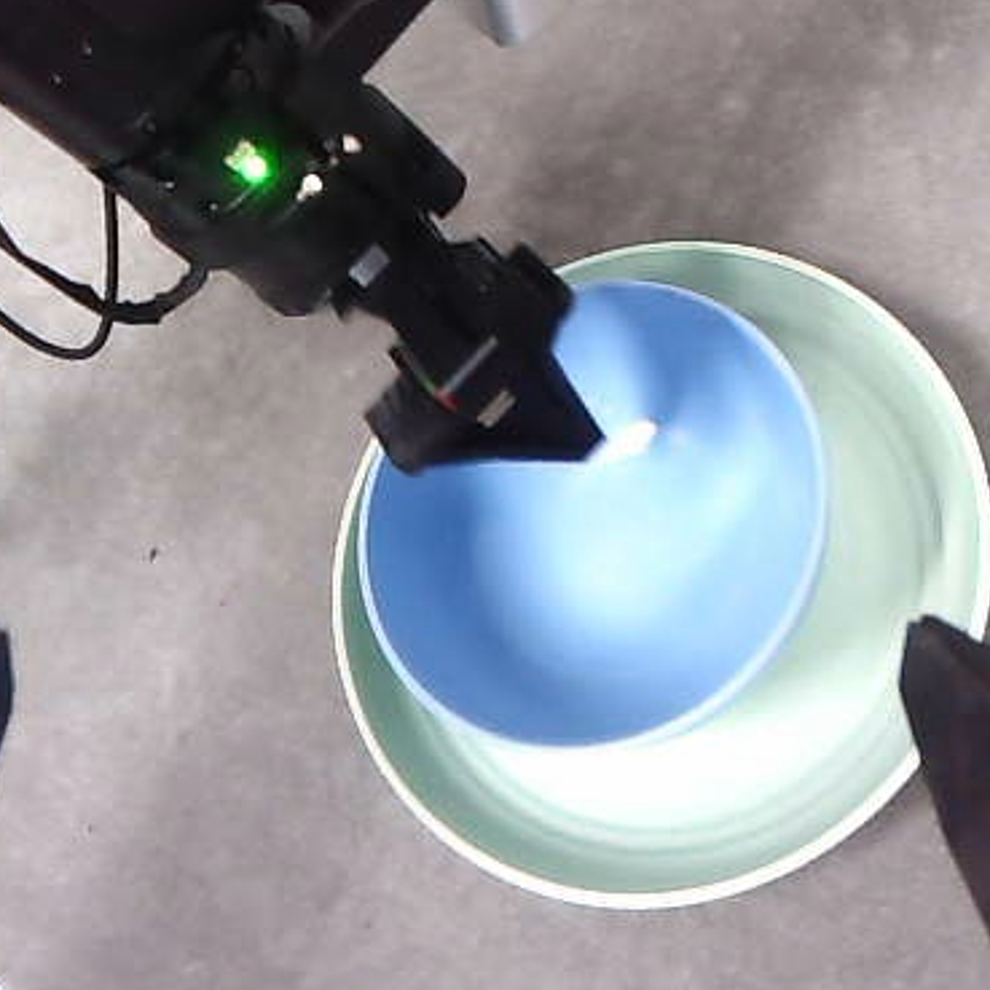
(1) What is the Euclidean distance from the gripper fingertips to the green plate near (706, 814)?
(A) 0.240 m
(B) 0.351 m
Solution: A
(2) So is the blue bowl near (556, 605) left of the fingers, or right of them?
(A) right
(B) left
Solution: A
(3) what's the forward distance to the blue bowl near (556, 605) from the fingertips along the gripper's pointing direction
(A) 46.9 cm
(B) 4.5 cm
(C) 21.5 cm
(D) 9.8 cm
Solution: C
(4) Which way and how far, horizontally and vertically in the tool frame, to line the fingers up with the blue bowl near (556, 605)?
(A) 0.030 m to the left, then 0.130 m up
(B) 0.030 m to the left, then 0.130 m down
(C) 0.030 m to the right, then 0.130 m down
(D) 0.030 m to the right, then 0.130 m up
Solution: C
